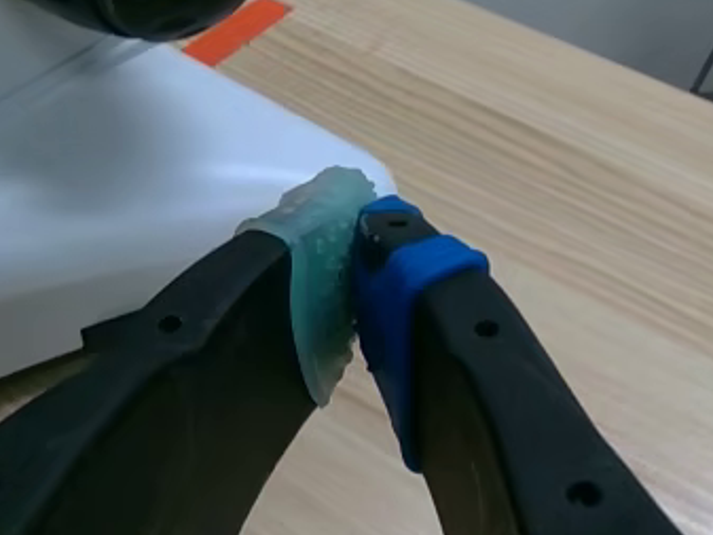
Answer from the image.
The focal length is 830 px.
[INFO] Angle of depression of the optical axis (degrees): 49
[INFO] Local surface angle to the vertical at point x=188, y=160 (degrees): 76
